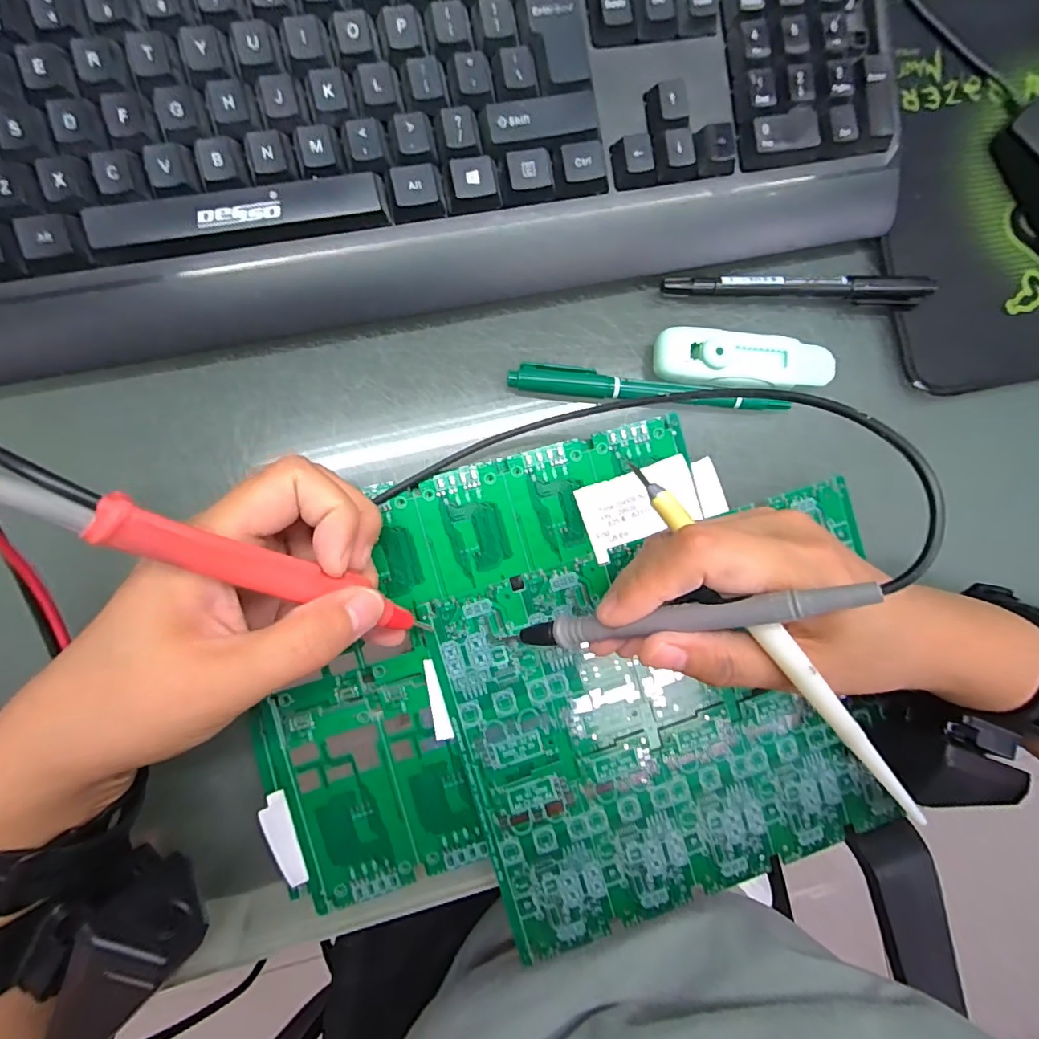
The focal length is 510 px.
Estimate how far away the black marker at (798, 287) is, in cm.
25.5
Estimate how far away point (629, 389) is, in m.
0.237
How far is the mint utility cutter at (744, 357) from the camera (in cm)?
24.7
